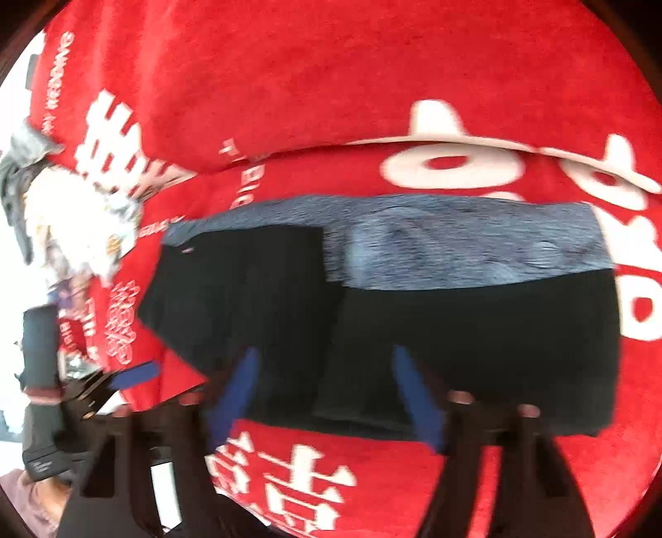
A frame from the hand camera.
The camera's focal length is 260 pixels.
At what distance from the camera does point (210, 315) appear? 255 millimetres
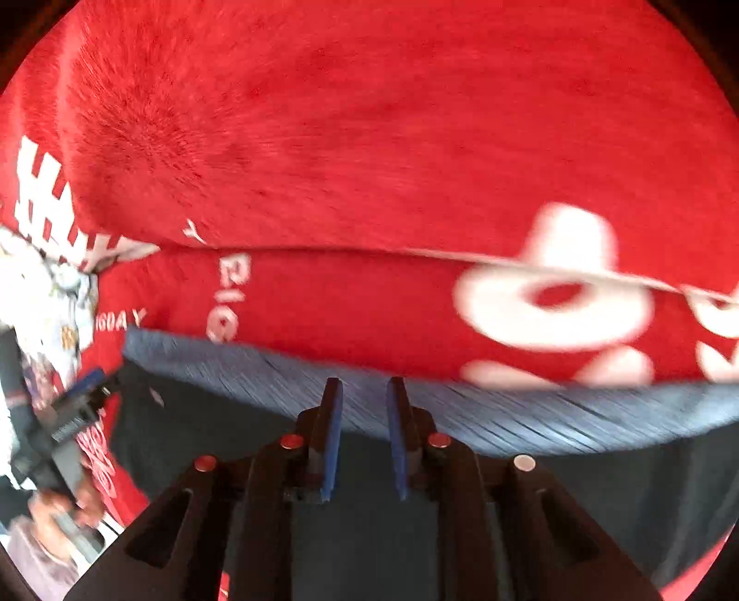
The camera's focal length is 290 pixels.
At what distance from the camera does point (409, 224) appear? 136 millimetres
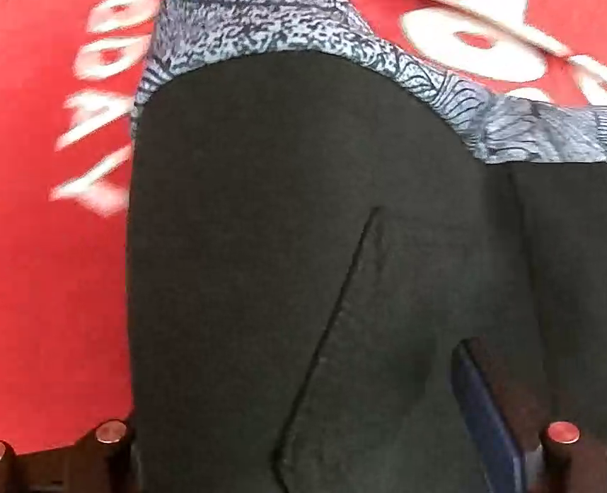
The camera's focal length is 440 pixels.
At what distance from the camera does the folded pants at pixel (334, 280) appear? 101 millimetres
